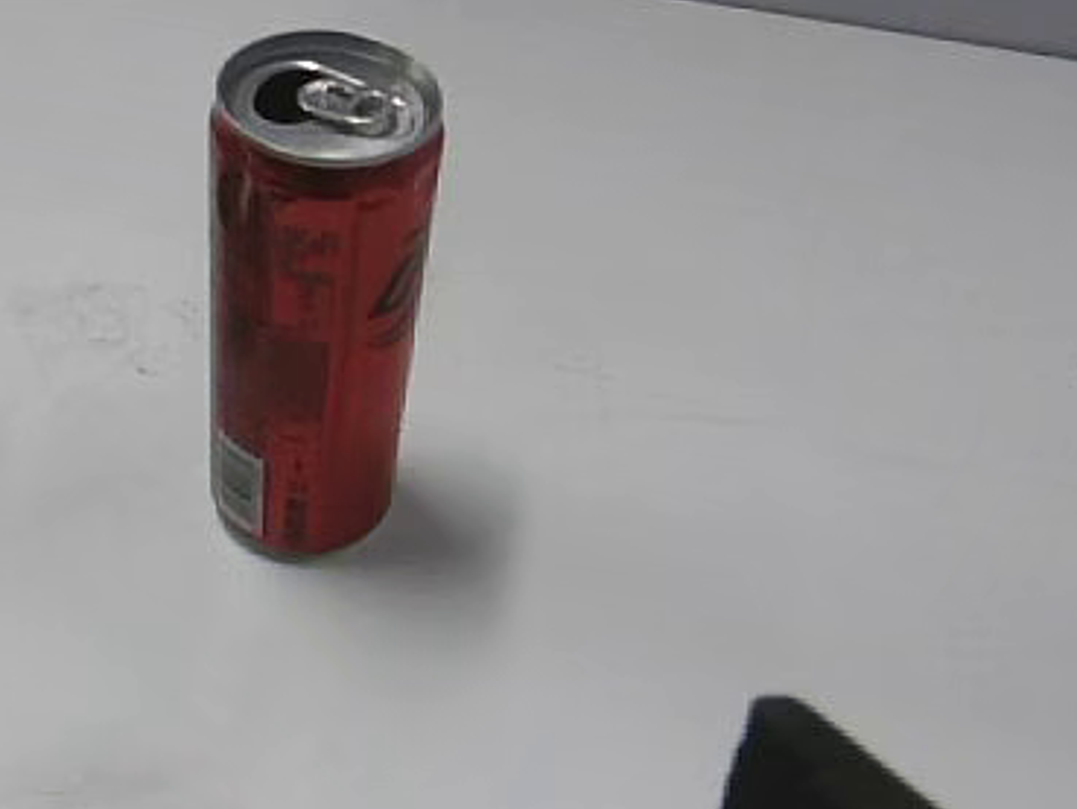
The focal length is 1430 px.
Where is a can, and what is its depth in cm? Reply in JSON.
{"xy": [325, 115], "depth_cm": 31.7}
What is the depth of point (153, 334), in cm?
46.9
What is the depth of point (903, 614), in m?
0.41
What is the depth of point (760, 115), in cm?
58.2
